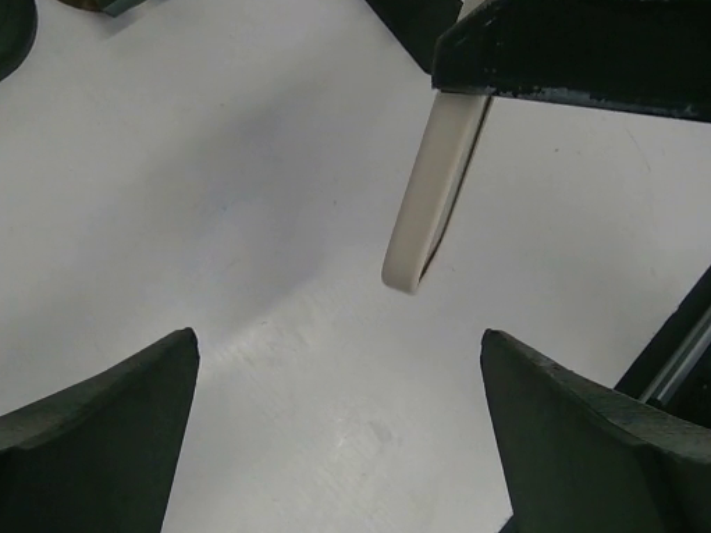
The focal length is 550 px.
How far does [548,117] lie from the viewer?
18.90 inches

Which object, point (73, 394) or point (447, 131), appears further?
point (447, 131)

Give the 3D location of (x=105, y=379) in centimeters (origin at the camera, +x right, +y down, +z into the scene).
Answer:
(-4.9, 2.2, 10.4)

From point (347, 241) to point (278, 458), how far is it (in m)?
0.15

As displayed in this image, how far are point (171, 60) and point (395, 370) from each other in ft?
0.85

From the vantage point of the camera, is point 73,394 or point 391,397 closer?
point 73,394

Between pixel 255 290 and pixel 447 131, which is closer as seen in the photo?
pixel 447 131

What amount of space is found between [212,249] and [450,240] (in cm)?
17.8

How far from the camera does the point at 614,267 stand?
1.564 feet

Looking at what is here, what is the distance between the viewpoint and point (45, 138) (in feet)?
1.06

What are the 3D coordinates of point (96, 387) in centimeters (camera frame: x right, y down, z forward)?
(-4.8, 2.3, 10.0)

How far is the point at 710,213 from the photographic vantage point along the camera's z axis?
0.54 metres

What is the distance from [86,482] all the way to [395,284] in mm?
103

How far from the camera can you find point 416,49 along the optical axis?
43.3 cm

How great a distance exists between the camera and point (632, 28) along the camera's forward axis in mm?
121

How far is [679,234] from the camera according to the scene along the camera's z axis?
1.694ft

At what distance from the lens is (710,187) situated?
0.55 meters

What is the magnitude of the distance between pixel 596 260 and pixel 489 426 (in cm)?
17.7

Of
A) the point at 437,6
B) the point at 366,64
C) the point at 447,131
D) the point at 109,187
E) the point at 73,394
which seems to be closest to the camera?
the point at 73,394

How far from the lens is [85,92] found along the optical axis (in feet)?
1.11

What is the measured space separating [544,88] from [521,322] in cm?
32.2

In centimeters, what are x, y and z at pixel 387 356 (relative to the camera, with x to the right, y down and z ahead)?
(2.2, 6.3, 38.2)

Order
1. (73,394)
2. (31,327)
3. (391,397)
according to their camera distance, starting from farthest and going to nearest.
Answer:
(391,397), (31,327), (73,394)
